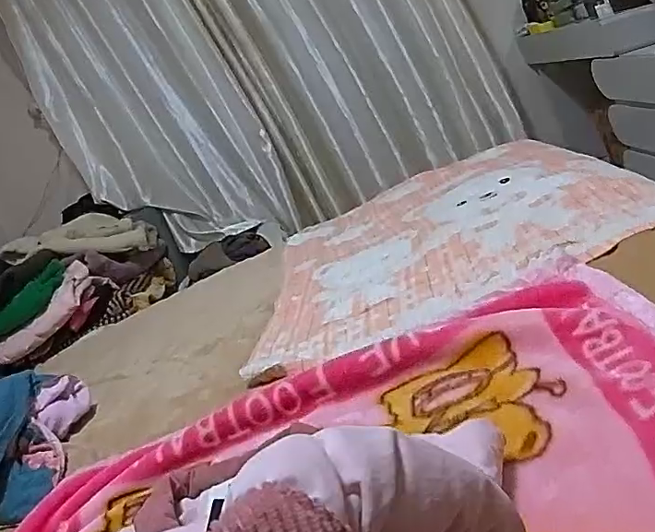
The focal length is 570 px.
The point at x=7, y=247 is at a depth of 2.34m.
For the point at x=15, y=111 versus the point at x=586, y=384, the deeper object is the point at x=15, y=111.
Seen from the camera, the point at x=122, y=298 lies at a depth of 2.29m.
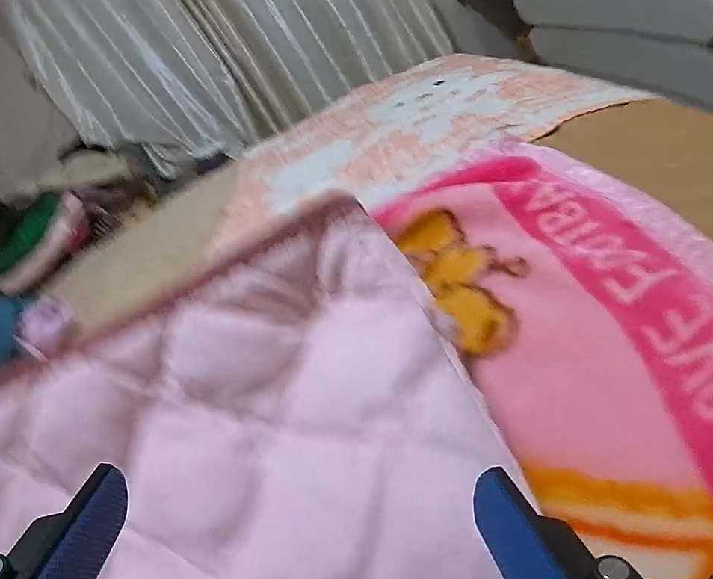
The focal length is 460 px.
The point at x=506, y=541 is at a depth of 0.09m.
For the point at x=237, y=134 versus the point at x=28, y=279, the deeper object is the point at x=237, y=134.
Seen from the camera, the point at x=36, y=317 lies at a depth of 0.90m.
